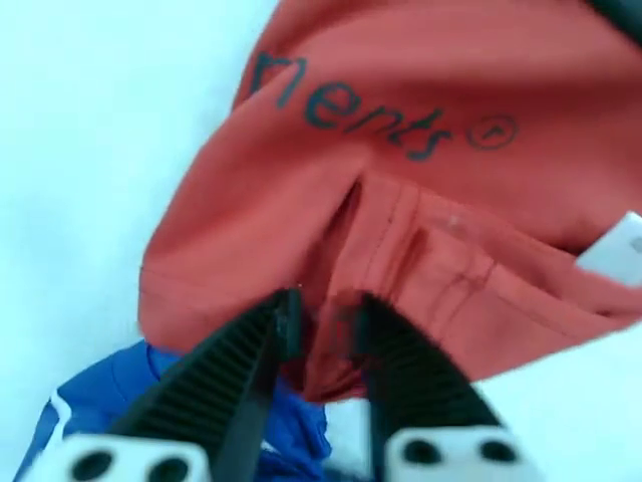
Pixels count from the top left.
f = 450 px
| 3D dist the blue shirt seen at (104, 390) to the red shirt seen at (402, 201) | 0.133 metres |
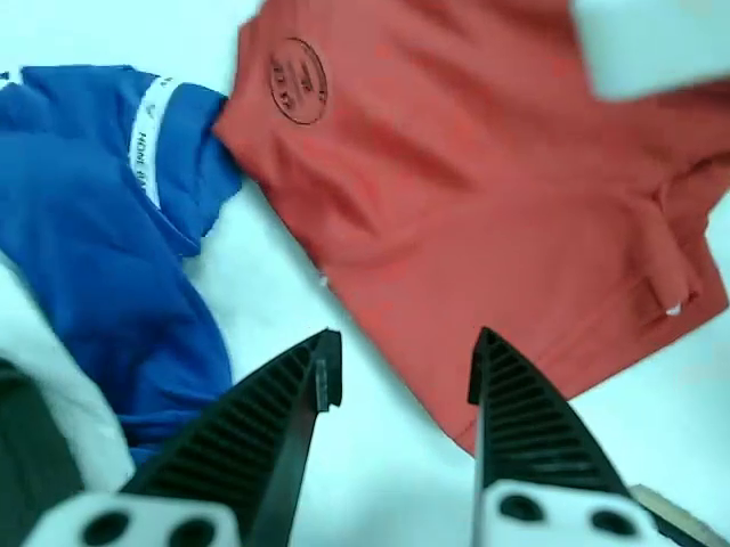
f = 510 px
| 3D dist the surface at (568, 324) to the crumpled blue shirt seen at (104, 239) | 0.184 metres |
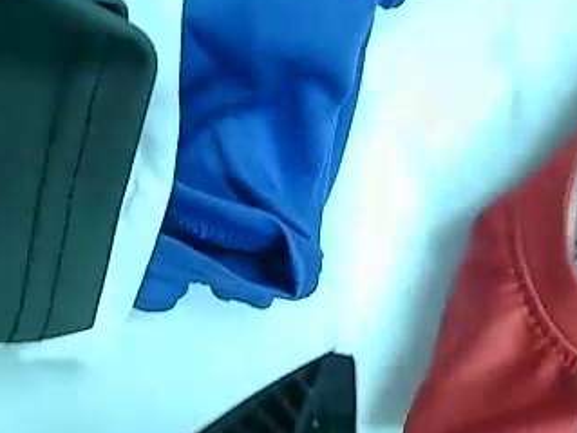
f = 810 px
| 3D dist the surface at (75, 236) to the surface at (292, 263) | 0.052 metres |
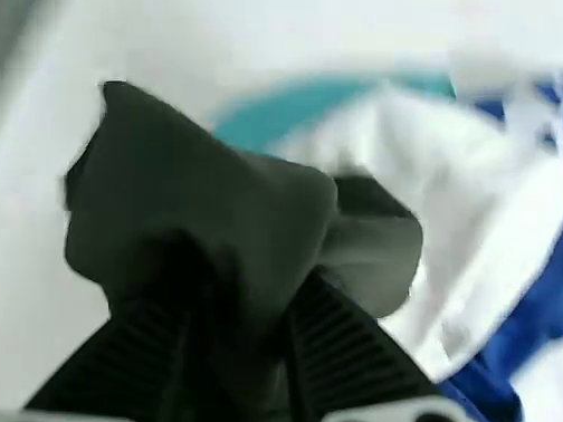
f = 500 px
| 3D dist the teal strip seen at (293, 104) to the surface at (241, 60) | 0.049 metres |
